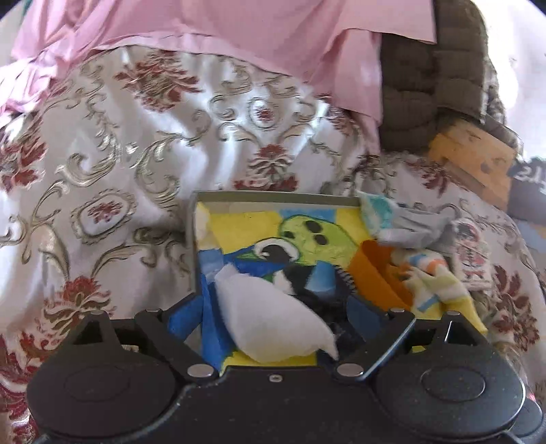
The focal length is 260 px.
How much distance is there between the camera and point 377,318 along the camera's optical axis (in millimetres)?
109

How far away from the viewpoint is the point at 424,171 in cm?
50.0

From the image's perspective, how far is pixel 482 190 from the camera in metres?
0.449

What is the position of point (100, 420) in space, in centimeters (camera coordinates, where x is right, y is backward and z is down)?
(-3.8, -3.5, 4.0)

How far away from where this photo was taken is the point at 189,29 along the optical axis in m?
0.418

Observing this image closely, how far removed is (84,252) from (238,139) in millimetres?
263

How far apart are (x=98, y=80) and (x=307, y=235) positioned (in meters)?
0.440

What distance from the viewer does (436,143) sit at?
55.5cm

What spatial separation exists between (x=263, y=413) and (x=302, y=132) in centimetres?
40.6

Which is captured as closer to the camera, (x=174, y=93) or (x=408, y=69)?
(x=174, y=93)

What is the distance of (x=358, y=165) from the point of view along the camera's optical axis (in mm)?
485

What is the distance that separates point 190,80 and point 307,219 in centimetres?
31.8

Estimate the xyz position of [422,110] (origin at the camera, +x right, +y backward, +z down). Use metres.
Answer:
(0.378, -0.522, -0.324)

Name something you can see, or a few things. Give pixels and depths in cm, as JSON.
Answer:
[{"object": "pink sheet", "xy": [238, 30], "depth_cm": 57.4}, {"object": "parrot-print box", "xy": [273, 200], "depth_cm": 32.9}, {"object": "orange cup", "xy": [371, 273], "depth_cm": 24.4}, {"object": "floral bedcover", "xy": [136, 136], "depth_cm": 27.9}, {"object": "grey sock", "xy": [409, 228], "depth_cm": 23.8}]

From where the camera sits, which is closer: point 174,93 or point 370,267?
point 370,267

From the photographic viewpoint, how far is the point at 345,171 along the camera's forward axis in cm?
44.7

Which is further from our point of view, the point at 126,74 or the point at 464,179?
the point at 464,179

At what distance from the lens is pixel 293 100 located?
0.427 metres
